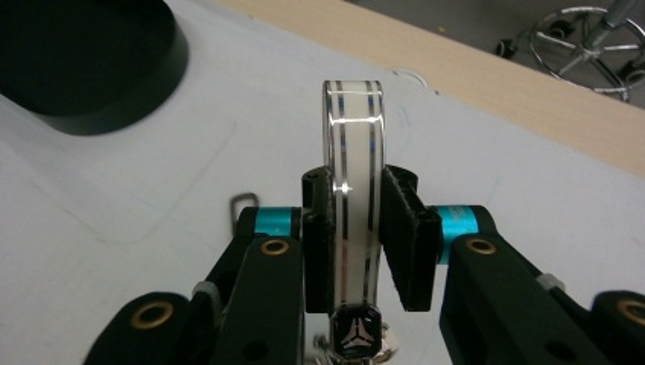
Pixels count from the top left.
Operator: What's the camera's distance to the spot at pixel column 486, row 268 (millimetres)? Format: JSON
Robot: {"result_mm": 61}
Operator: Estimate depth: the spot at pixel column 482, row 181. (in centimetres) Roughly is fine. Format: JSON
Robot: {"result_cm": 23}
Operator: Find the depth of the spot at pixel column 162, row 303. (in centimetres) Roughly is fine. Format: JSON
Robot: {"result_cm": 6}
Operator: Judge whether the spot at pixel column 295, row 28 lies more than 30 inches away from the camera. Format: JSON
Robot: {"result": false}
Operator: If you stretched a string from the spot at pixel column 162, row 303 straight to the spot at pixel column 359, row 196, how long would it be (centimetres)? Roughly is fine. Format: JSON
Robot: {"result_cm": 6}
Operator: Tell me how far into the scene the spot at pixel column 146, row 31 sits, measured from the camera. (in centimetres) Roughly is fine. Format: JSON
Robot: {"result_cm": 31}
